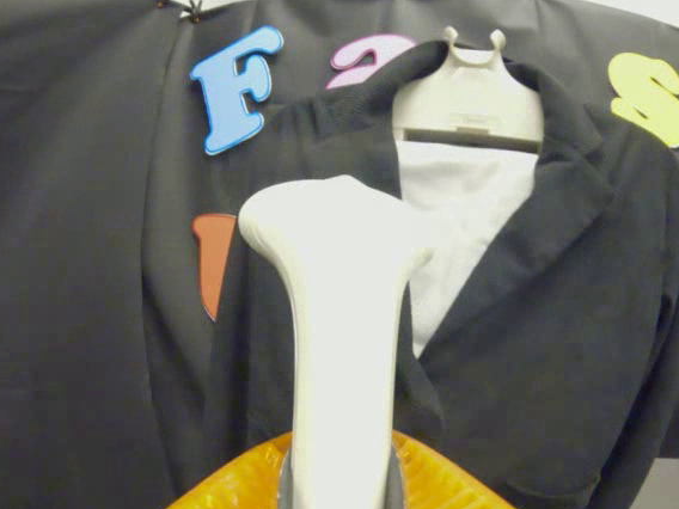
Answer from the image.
Question: Find which of the garment steamer at (340, 324) and point (423, 508) lies farther from the camera.
Answer: the garment steamer at (340, 324)

Question: Point (157, 506) is how far from the camera?
Answer: 84.9 centimetres

Question: Compute the depth of point (267, 280) in camera coordinates.
Answer: 32.9 centimetres

Question: What distance separates point (414, 203) from the camera?
Answer: 30.3 centimetres

Question: please estimate depth for point (183, 306)
Answer: 82.6 centimetres

Question: Could you check which is nearer to the camera, point (199, 201) or point (466, 466)?
Answer: point (466, 466)

Question: Say how far point (199, 201) is from point (157, 506).
Answer: 107.1 centimetres

Question: Can you estimate how far point (267, 280) is from the garment steamer at (340, 324)?
Answer: 21.4 centimetres

